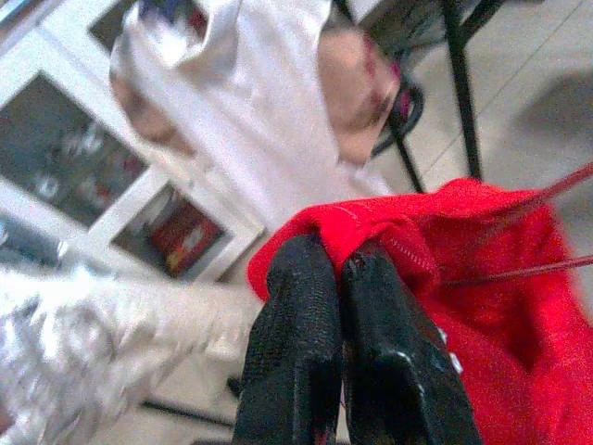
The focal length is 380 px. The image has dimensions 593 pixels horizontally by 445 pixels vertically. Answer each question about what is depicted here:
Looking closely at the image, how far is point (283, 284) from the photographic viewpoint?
70 millimetres

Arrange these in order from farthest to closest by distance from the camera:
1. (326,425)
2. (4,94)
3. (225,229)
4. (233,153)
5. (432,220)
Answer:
1. (225,229)
2. (4,94)
3. (233,153)
4. (432,220)
5. (326,425)

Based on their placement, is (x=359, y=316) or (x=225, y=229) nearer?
(x=359, y=316)

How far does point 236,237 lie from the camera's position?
121.4 centimetres

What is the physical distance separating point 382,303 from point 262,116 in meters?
0.482

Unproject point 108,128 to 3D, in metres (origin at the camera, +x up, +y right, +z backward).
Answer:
(0.229, -0.448, -0.877)

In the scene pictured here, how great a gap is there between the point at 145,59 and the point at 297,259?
461mm

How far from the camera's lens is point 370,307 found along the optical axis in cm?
6.5

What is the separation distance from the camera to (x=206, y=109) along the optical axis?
50.2 centimetres

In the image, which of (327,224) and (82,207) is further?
(82,207)

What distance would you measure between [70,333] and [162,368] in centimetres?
14.4

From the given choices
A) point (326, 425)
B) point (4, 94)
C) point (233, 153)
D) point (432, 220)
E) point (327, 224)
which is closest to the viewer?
point (326, 425)

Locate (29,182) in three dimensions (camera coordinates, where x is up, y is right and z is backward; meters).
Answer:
(0.101, -0.624, -0.861)

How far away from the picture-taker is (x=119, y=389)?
0.473 m

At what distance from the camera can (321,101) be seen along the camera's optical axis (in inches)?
18.90

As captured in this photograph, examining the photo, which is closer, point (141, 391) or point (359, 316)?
point (359, 316)

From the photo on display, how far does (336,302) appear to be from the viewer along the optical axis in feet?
0.225

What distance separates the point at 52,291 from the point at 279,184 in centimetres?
34.9

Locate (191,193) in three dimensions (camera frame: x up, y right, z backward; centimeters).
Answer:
(8.8, -29.5, -102.9)

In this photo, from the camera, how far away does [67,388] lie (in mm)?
418

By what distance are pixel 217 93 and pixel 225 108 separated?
2.6 cm

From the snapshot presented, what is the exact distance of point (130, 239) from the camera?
1.042 metres

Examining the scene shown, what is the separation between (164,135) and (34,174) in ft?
1.709
